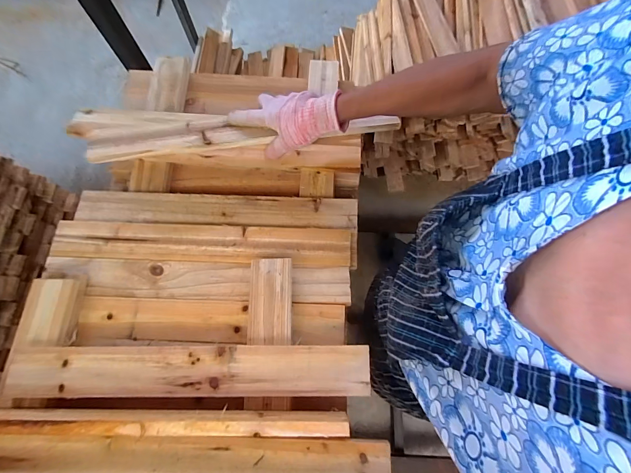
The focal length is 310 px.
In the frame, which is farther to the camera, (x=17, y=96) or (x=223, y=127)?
(x=17, y=96)

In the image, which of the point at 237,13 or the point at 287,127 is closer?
the point at 287,127

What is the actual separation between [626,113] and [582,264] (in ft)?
0.315

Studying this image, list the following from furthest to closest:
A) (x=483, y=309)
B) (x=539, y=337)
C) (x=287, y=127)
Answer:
(x=287, y=127) > (x=483, y=309) > (x=539, y=337)

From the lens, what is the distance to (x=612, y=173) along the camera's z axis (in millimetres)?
181

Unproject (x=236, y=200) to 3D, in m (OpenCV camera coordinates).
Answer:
(-0.141, -0.065, 0.546)

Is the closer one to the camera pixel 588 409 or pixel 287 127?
pixel 588 409

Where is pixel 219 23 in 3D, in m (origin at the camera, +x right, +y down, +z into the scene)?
(-0.584, -1.302, 1.876)

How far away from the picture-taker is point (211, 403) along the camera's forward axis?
0.407 meters

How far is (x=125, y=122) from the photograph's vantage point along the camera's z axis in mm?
523

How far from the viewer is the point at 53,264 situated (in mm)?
501

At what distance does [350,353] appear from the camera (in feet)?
1.359

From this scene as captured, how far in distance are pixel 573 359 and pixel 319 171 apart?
1.530 ft

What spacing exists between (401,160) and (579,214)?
110.2 cm

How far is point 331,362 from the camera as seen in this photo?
0.412m

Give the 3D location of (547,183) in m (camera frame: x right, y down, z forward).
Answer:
(0.169, -0.039, 0.223)

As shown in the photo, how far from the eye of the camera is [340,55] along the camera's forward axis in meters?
1.259

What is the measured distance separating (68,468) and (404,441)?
3.518ft

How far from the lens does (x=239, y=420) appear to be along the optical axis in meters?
0.352

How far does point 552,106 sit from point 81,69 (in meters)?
2.219

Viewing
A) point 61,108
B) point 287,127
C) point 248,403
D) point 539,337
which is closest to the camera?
point 539,337

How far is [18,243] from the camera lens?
3.167ft

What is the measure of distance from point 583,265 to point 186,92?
711mm
